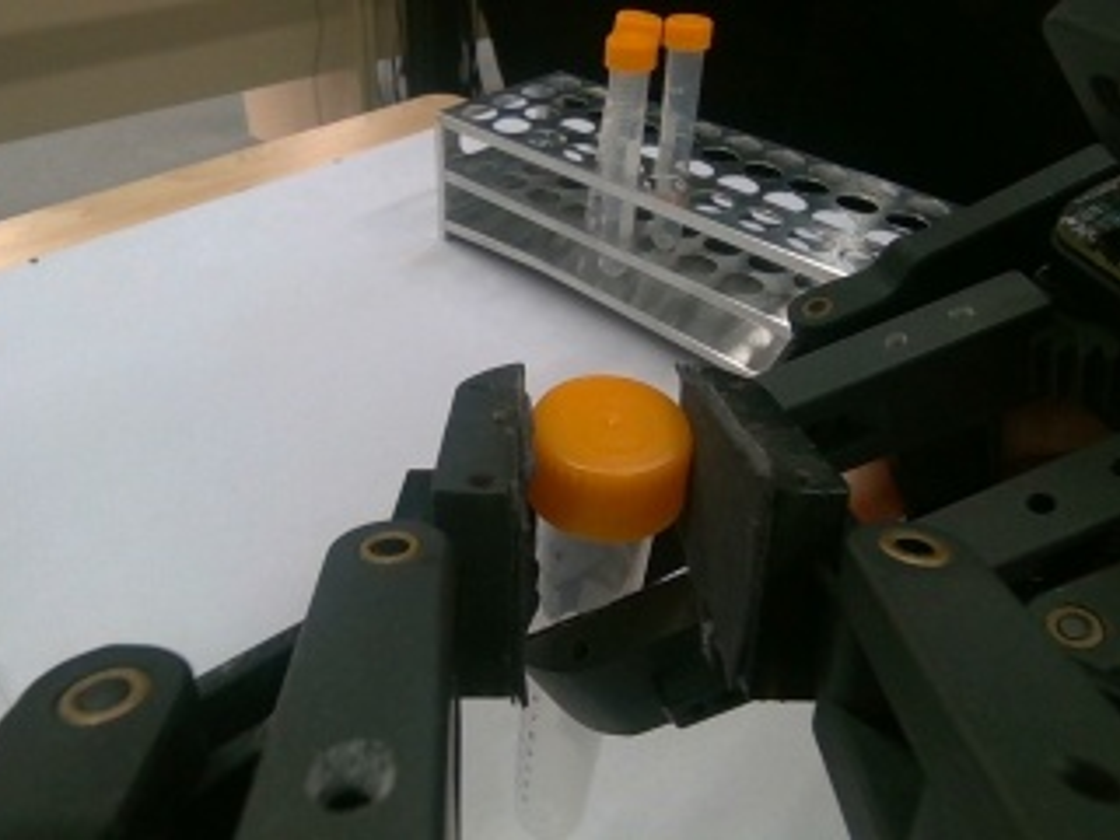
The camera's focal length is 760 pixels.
Operator: Tell me if the orange cap seen at (x=610, y=425) would slide into a 40 millimeters opening without touching the sides. True or false?
Robot: True
